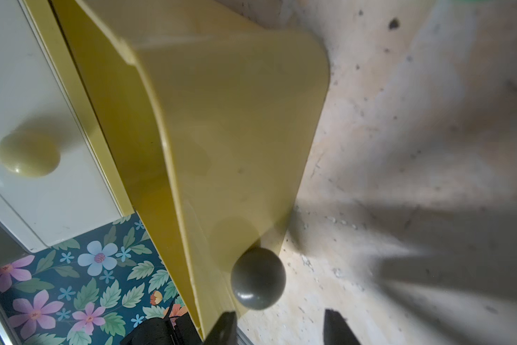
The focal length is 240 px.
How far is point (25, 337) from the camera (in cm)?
58.0
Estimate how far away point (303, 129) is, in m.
0.088
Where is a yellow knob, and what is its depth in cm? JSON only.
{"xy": [29, 155], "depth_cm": 14.7}
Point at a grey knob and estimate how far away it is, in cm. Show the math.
Position in the image: (259, 273)
Opposite edges: (237, 298), (280, 259)
Size in the image = sqrt((280 - 237)**2 + (298 - 259)**2) = 58 px
Actual size ~ 2.7 cm
Depth = focal length * actual size / size in the image = 240 * 2.7 / 58 = 11.2 cm
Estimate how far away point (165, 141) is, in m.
0.054
